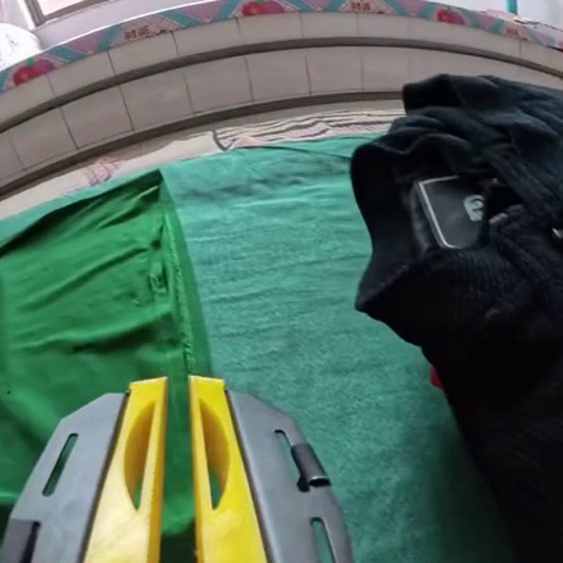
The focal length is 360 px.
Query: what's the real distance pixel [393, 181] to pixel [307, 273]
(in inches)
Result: About 7 in, straight-line.
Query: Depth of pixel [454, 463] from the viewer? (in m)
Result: Roughly 0.31 m from the viewpoint.
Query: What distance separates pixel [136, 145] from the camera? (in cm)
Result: About 177 cm.
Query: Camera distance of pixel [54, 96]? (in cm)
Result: I'd estimate 153 cm.
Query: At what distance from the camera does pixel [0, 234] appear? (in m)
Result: Somewhere near 0.80 m.
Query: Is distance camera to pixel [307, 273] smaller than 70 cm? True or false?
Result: True
